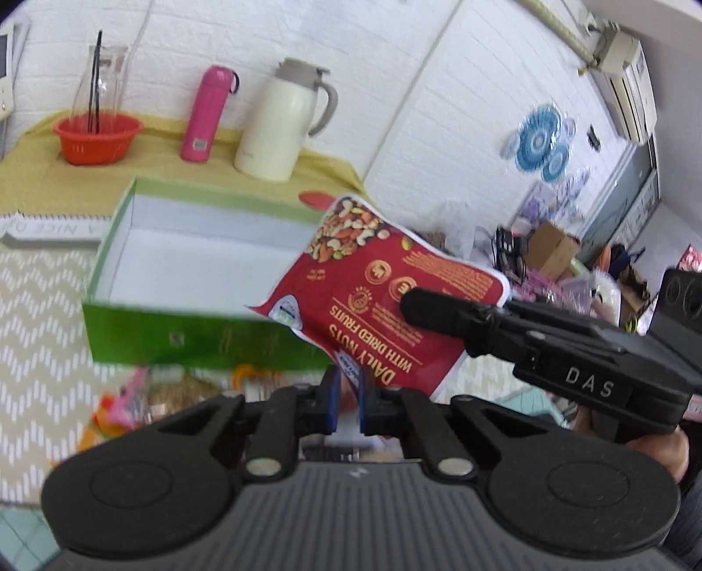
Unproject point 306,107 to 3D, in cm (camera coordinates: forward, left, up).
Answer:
(56.3, 11.0, 36.1)

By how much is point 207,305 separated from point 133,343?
4.38 inches

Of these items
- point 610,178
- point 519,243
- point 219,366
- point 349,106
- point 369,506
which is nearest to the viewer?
point 369,506

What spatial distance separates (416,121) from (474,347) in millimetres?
845

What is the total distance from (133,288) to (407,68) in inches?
31.14

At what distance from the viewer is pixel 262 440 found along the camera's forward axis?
68mm

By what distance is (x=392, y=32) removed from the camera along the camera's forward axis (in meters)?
0.602

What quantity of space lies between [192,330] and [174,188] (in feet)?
0.682

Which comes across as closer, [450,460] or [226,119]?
[450,460]

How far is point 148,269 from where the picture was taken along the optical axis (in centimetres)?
29.2

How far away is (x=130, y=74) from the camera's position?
16.18 inches

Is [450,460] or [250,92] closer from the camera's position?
[450,460]

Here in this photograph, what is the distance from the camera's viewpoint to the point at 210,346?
0.736 ft

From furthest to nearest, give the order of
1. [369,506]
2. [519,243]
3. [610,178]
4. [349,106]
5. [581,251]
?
[581,251]
[610,178]
[519,243]
[349,106]
[369,506]

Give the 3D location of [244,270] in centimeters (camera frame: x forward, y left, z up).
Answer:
(36.8, 13.9, 2.6)

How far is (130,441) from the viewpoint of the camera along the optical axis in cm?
5.6

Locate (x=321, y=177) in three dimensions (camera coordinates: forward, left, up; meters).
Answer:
(0.773, 0.101, 0.283)

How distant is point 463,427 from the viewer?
8.2cm

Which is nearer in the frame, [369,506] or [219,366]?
[369,506]

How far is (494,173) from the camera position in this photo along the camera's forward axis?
1.103 m

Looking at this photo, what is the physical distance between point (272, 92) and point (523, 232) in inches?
53.37

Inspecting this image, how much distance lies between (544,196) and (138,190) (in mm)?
1604

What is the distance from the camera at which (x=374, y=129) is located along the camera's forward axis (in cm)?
78.7
